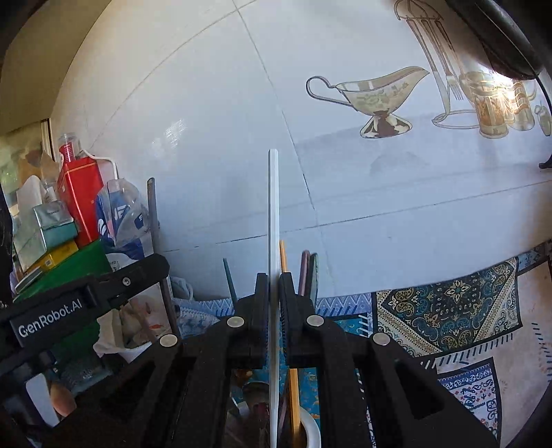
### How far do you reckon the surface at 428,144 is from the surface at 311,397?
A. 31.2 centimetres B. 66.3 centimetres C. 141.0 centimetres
A. 31.2 centimetres

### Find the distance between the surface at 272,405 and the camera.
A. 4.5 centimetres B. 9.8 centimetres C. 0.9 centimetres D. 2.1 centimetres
B. 9.8 centimetres

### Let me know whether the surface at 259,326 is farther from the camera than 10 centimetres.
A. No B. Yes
A. No

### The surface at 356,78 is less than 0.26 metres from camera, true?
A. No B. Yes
B. Yes

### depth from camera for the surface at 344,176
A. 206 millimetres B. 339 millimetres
A. 206 millimetres

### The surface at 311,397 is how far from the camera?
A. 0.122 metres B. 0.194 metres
B. 0.194 metres

